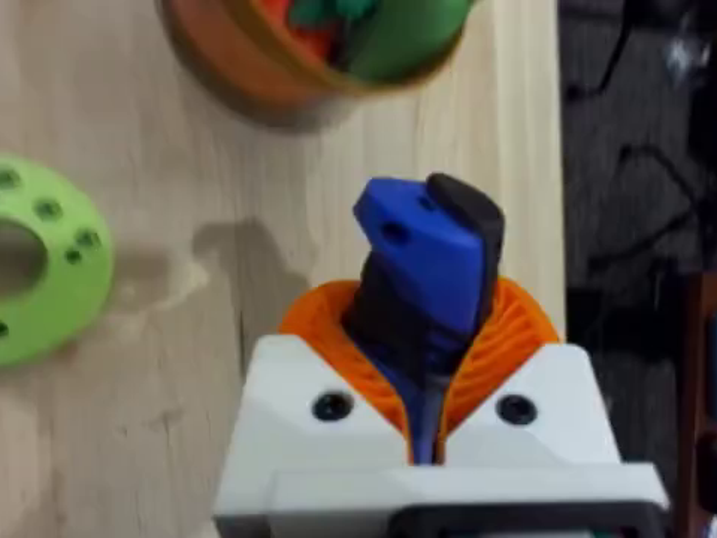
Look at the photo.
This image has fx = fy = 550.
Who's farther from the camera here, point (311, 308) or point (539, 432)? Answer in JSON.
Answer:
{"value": "point (311, 308)"}
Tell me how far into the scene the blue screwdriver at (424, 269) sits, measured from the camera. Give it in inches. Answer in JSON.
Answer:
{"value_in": 6.1}
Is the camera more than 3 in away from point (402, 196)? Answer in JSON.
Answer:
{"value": true}
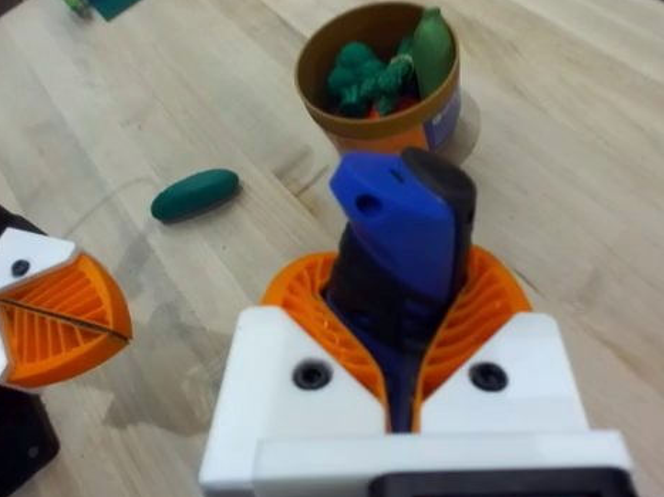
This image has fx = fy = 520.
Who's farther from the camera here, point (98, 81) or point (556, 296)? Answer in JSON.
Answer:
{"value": "point (98, 81)"}
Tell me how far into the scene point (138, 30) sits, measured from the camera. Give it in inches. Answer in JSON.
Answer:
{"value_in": 29.3}
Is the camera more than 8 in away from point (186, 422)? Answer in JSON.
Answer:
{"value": true}
